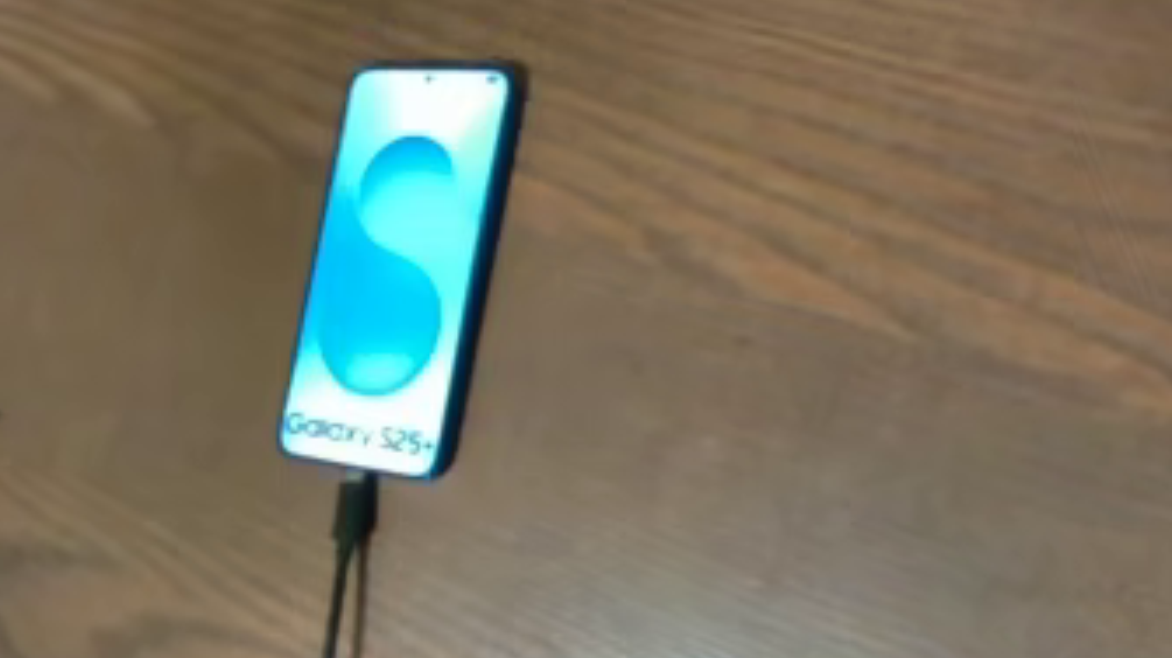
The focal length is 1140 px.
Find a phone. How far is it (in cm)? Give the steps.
Pixel: (428, 127)
Opposite edges: (362, 465), (441, 63)
Apparent size = sqrt((441 - 362)**2 + (465 - 63)**2) = 410 px
True size ~ 15.6 cm
Depth = focal length * true size / apparent size = 1140 * 15.6 / 410 = 43.4 cm
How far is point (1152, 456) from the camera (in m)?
0.337
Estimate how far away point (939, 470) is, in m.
0.359
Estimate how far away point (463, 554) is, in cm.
41.6
